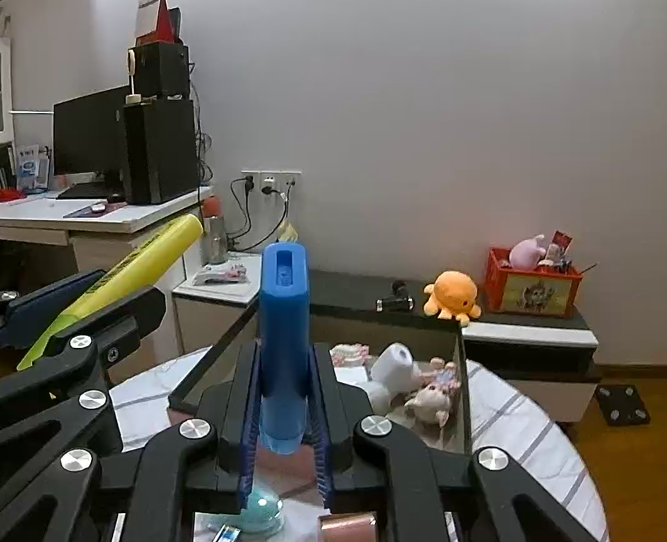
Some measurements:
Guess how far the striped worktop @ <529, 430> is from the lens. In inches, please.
13.9 in.
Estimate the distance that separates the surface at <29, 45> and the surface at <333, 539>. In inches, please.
98.5 in.
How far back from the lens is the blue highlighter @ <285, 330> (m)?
0.089 m.
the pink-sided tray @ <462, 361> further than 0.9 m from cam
No.
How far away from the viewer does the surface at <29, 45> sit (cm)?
138.1 cm.
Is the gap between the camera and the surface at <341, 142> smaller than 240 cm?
Yes.
